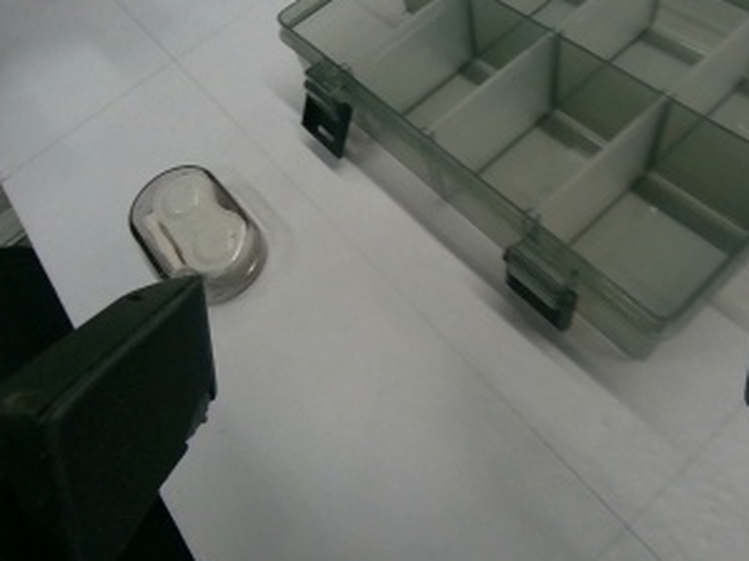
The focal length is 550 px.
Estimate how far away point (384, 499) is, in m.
0.17
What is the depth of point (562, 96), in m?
0.22
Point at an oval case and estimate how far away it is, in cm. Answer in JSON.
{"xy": [199, 234], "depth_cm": 21.4}
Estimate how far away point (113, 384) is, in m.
0.06
